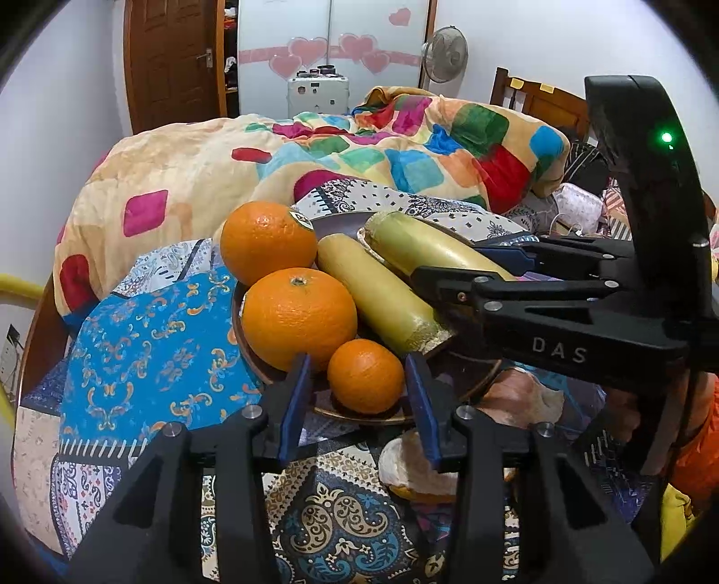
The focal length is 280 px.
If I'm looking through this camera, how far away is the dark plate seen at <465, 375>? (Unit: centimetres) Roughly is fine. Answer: 14 centimetres
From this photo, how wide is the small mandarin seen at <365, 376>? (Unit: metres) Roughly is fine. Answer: 0.04 metres
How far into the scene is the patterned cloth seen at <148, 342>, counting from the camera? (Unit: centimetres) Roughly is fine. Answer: 16 centimetres
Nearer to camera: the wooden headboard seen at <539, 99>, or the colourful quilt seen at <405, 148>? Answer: the colourful quilt
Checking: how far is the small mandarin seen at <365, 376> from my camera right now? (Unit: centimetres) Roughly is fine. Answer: 11 centimetres
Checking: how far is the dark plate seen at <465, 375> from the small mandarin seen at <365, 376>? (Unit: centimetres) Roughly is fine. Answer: 6 centimetres
